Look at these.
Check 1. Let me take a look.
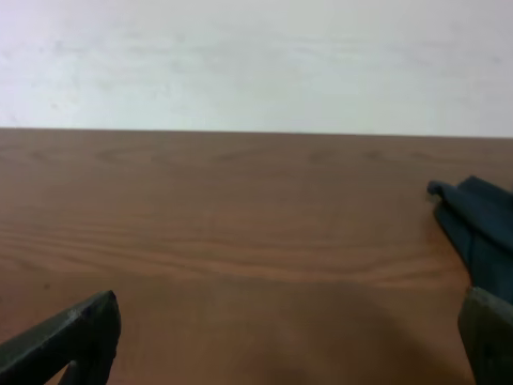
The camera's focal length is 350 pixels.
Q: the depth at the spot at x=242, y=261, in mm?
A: 350
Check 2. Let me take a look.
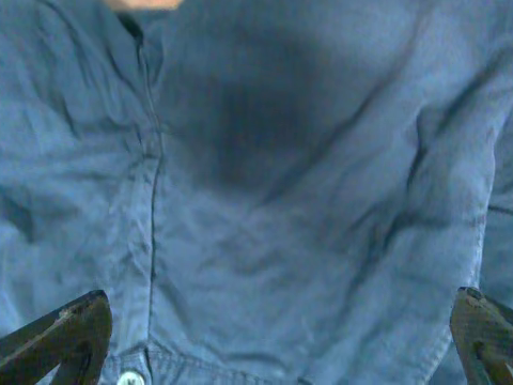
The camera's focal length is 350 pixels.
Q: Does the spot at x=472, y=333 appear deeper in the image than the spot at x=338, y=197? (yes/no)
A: No.
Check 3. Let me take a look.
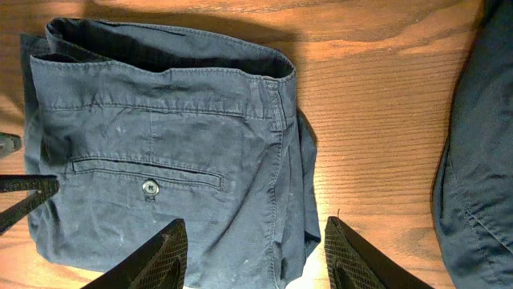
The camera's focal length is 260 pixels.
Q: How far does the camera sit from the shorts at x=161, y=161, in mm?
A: 231
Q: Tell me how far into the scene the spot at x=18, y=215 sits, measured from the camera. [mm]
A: 187
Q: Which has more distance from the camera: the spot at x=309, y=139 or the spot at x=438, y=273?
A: spot at x=438, y=273
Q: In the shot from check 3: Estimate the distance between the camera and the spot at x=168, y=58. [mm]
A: 235
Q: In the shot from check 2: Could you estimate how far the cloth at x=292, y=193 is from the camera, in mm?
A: 264
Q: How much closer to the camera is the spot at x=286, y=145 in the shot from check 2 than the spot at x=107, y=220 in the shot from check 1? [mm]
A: 153
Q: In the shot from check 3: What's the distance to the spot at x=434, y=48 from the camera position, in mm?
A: 229
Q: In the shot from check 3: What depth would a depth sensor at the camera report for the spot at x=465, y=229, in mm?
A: 258
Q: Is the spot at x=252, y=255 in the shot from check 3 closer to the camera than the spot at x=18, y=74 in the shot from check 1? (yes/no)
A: Yes.
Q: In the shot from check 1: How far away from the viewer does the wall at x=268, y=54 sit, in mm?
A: 546
